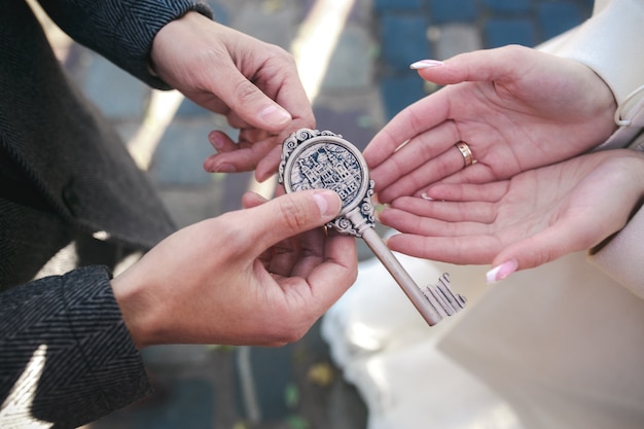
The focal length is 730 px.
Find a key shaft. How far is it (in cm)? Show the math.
Location: (395, 269)
Edges: (351, 212), (437, 322)
Span in pixels = √((437 - 351)² + (322 - 212)²) = 140 px
Real span ≈ 9.0 cm
Distance from the camera = focal length × real span / span in pixels = 730 × 9.0 / 140 = 46.9 cm
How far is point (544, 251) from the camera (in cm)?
44.4
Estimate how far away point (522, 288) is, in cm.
52.8
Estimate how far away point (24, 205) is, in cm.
46.1
